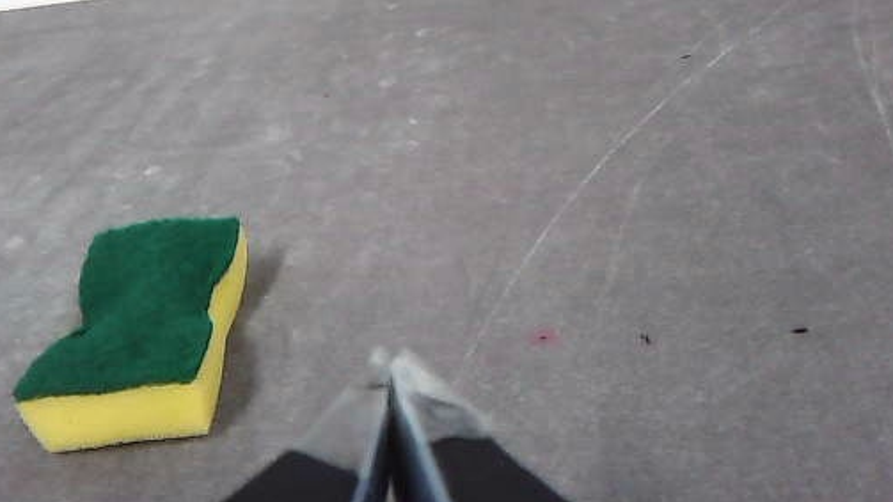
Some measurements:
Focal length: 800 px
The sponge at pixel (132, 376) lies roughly 17 cm from the fingertips.
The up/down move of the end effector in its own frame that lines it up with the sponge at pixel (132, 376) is 8 cm down.
